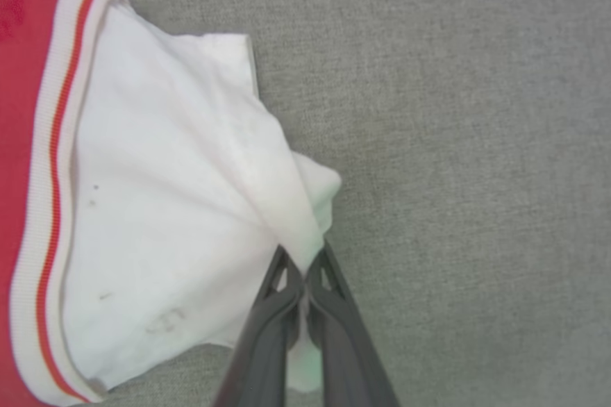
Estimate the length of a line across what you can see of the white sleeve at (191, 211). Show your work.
True size: about 12.5 cm
Opposite edges: (155, 366), (233, 34)
Apparent size = sqrt((233 - 155)^2 + (366 - 34)^2) = 341 px
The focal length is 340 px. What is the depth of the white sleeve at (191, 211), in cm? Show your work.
Distance from the camera = focal length * true size / apparent size = 340 * 12.5 / 341 = 12.5 cm
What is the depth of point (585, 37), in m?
0.141
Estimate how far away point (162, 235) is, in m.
0.119
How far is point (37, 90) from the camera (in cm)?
11.9
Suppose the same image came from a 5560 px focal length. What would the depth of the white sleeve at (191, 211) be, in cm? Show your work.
Distance from the camera = focal length * true size / apparent size = 5560 * 12.5 / 341 = 203.8 cm
